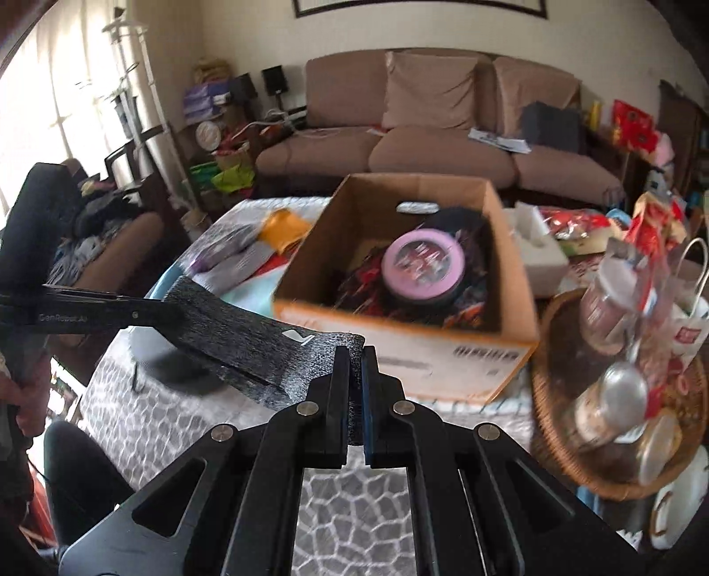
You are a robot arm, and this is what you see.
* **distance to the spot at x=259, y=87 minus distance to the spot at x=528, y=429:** 1.316 m.
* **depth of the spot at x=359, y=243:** 0.591 m.
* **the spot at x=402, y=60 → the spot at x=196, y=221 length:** 1.480 m.
